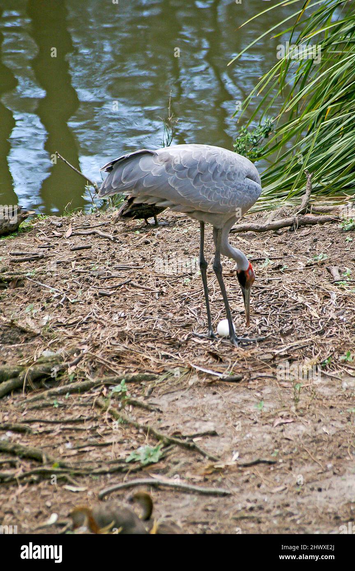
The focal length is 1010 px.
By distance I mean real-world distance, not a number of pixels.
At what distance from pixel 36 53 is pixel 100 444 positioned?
1953 cm

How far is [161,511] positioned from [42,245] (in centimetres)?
649

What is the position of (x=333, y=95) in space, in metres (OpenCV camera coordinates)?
(1.77, -2.17, 11.48)

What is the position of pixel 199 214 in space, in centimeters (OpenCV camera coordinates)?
(16, -53, 752)

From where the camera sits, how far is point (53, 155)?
14.9 meters

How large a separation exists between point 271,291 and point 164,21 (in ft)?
59.9

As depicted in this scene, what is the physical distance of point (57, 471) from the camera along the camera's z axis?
4.61 m

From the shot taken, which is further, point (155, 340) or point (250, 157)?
point (250, 157)

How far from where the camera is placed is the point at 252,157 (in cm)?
1386

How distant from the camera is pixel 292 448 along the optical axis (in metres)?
5.03

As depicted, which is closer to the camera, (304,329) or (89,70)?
(304,329)

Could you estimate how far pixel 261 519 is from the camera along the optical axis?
4.14 metres

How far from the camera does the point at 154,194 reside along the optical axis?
7.12 m

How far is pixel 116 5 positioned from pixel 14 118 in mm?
7779

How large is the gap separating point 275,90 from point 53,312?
14987 mm

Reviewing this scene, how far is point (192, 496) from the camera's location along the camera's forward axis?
4.39m

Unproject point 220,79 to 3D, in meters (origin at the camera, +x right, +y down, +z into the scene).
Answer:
(0.91, -4.33, 21.20)

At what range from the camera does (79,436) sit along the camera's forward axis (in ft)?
17.0

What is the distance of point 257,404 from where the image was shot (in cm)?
579

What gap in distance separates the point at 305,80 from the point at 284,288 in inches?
179
